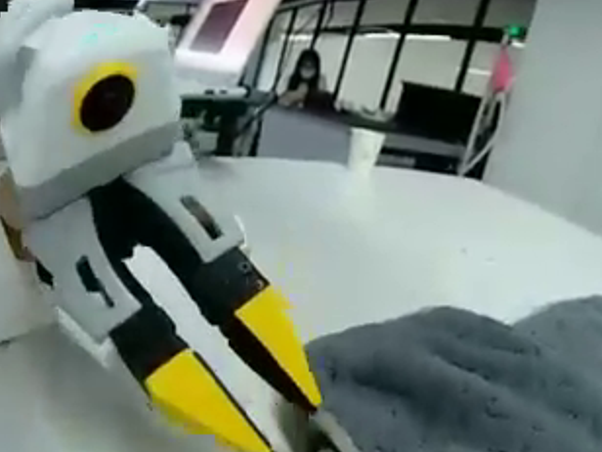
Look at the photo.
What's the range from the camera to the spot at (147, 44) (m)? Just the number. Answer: 0.137
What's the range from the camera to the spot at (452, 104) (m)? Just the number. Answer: 3.533
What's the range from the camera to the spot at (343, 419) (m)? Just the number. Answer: 0.154
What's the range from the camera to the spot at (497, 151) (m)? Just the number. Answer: 2.652
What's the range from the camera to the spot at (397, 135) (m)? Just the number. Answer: 2.530
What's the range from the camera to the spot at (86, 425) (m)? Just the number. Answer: 0.162
